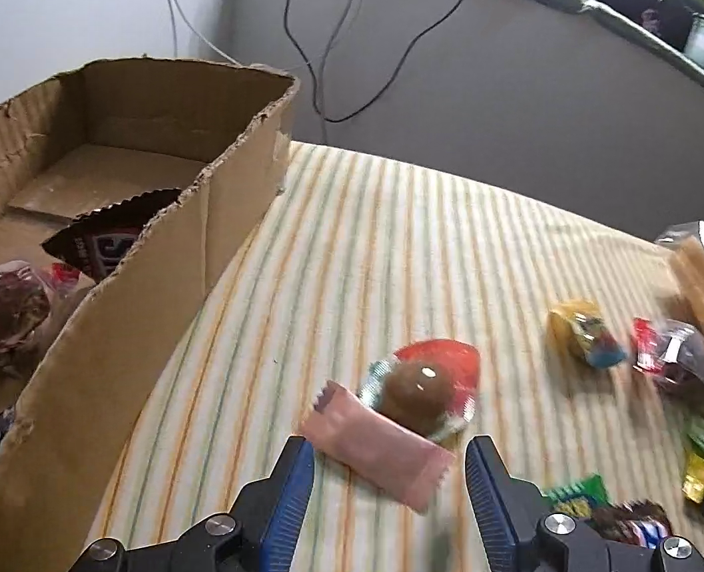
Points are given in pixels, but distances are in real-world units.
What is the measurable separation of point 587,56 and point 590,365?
0.507 m

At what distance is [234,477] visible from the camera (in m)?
0.113

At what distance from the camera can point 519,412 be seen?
0.147 metres

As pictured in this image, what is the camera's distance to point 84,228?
0.308ft

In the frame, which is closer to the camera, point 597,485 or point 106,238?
point 106,238

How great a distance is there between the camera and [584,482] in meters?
0.123

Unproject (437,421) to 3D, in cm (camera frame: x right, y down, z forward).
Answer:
(2.9, 4.6, 13.3)

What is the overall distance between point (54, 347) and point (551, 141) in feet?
2.111

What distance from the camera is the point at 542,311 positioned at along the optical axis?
0.191 metres

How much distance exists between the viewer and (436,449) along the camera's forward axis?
120 millimetres

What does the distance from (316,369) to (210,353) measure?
40mm

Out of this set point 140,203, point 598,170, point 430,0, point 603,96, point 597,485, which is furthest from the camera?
point 598,170

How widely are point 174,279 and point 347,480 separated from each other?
3.27 inches

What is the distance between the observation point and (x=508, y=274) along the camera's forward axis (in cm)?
20.4

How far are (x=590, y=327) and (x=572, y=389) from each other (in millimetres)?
30

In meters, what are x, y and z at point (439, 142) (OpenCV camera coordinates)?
(0.126, -0.220, 0.583)

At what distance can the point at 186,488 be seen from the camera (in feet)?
0.350

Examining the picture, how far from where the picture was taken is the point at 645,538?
92 millimetres

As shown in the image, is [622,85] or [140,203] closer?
[140,203]

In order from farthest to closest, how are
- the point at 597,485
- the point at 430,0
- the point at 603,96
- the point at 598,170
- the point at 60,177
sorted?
the point at 598,170
the point at 603,96
the point at 430,0
the point at 60,177
the point at 597,485

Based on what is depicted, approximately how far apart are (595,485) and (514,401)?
1.94 inches

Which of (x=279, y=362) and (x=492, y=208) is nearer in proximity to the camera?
(x=279, y=362)

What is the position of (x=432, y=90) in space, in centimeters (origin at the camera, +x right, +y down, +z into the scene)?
(10.7, -28.2, 53.1)
